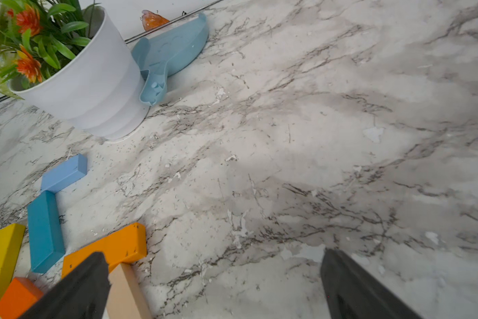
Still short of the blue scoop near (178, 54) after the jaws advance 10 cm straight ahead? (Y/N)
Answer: Y
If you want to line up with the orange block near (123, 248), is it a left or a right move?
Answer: left
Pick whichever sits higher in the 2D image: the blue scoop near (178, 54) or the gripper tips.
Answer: the blue scoop near (178, 54)
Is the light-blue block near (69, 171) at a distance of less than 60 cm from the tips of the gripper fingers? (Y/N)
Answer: Y
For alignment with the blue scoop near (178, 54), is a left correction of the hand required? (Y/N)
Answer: Y
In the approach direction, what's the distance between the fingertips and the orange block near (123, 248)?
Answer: 3.2 in
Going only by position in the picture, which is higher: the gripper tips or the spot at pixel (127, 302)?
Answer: the gripper tips
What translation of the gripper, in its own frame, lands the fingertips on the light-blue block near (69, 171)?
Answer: 7.3 in to the left / 3.3 in down / 7.2 in forward
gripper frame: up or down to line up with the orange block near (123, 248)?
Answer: down
